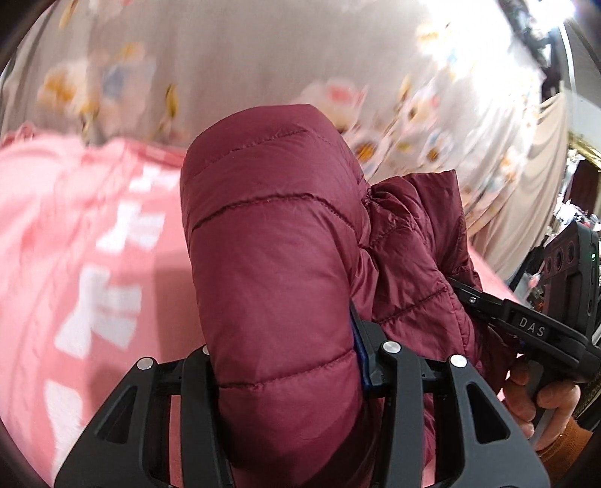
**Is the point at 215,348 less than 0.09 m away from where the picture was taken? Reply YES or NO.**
YES.

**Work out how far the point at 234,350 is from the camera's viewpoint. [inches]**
2.7 in.

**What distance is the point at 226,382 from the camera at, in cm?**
6.5 cm.

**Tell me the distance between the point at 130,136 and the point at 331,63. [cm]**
43.7 cm.

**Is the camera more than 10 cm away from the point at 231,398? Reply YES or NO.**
NO.

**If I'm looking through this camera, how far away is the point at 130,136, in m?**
0.348 m.

